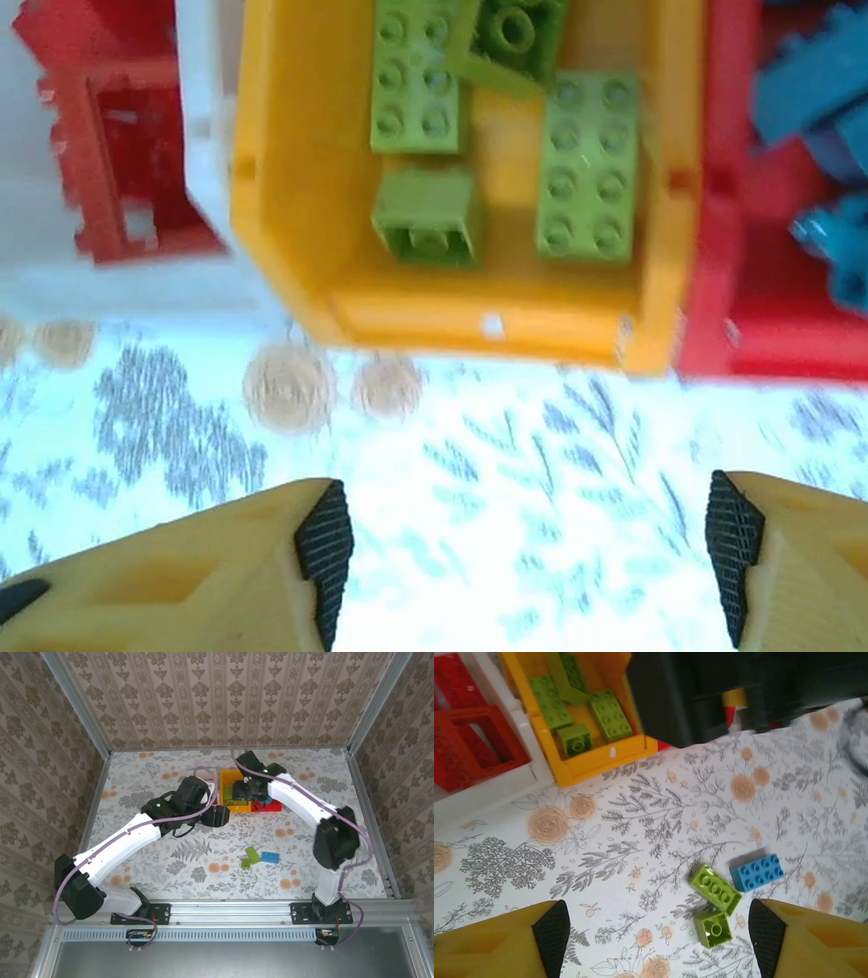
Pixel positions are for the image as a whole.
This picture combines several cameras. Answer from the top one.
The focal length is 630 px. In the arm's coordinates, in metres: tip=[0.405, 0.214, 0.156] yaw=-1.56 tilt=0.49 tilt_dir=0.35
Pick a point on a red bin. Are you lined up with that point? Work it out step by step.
Red bin: pixel (839, 345)
Where the gripper would land: (591, 369)
Error right in the image ≈ 0.073 m
Error up in the image ≈ 0.013 m
Image right, in the arm's axes = (cos(yaw), sin(yaw)) = (cos(-1.56), sin(-1.56)) = (0.011, -1.000)
Image up, in the arm's axes = (-sin(yaw), cos(yaw)) = (1.000, 0.011)
Move = error right × image right + error up × image up = 0.073 × (0.011, -1.000) + 0.013 × (1.000, 0.011) = (0.014, -0.073) m
New position = tip + move = (0.405, 0.214) + (0.014, -0.073) = (0.419, 0.141) m
Length of the move = √(0.014² + (-0.073)²) = 0.074 m
Lined up (within 0.02 m)? 0.074 ≥ 0.02, so no
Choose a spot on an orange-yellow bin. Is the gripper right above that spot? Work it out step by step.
Orange-yellow bin: pixel (483, 313)
Where the gripper would land: (591, 369)
Error right in the image ≈ -0.030 m
Error up in the image ≈ 0.023 m
Image right, in the arm's axes = (cos(yaw), sin(yaw)) = (cos(-1.56), sin(-1.56)) = (0.011, -1.000)
Image up, in the arm's axes = (-sin(yaw), cos(yaw)) = (1.000, 0.011)
Move = error right × image right + error up × image up = -0.030 × (0.011, -1.000) + 0.023 × (1.000, 0.011) = (0.023, 0.030) m
New position = tip + move = (0.405, 0.214) + (0.023, 0.030) = (0.428, 0.244) m
Length of the move = √(0.023² + 0.030²) = 0.038 m
Lined up (within 0.02 m)? 0.038 ≥ 0.02, so no
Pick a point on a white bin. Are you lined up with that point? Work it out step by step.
White bin: pixel (202, 120)
Where the gripper would land: (591, 369)
Error right in the image ≈ -0.098 m
Error up in the image ≈ 0.078 m
Image right, in the arm's axes = (cos(yaw), sin(yaw)) = (cos(-1.56), sin(-1.56)) = (0.011, -1.000)
Image up, in the arm's axes = (-sin(yaw), cos(yaw)) = (1.000, 0.011)
Move = error right × image right + error up × image up = -0.098 × (0.011, -1.000) + 0.078 × (1.000, 0.011) = (0.077, 0.099) m
New position = tip + move = (0.405, 0.214) + (0.077, 0.099) = (0.482, 0.313) m
Length of the move = √(0.077² + 0.099²) = 0.125 m
Lined up (within 0.02 m)? 0.125 ≥ 0.02, so no
